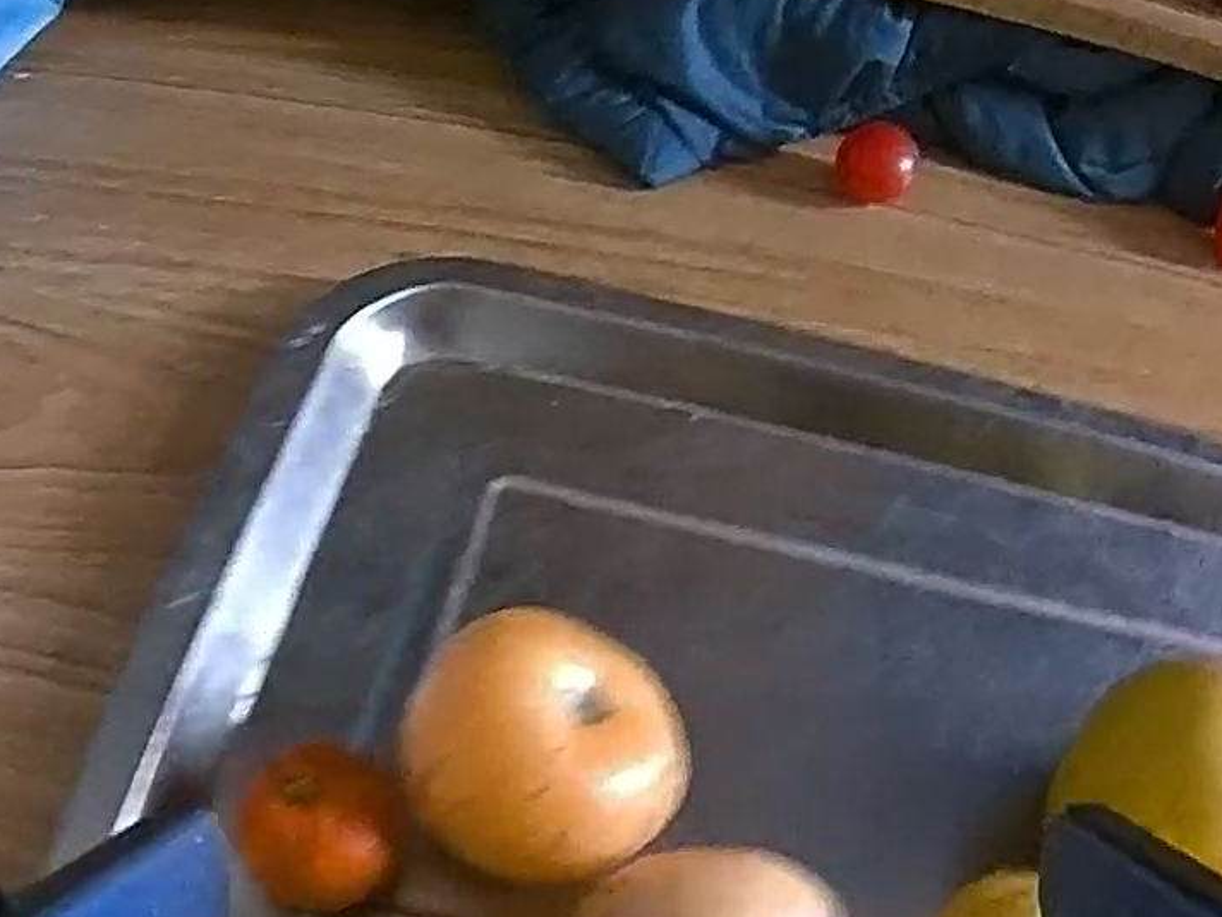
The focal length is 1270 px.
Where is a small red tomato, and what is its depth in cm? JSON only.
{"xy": [876, 155], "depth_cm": 34.7}
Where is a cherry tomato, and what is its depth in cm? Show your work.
Position in the image: (323, 814)
Edge pixels: (262, 769), (380, 887)
Size in pixels = √((380 − 262)² + (887 − 769)²) = 167 px
Physical size ≈ 2.8 cm
Distance = focal length × physical size ÷ size in pixels = 1270 × 2.8 ÷ 167 = 21.3 cm
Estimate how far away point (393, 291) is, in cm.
29.2
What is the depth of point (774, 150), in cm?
36.9
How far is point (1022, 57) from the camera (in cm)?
34.8
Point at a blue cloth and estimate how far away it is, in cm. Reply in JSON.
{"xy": [685, 62], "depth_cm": 34.7}
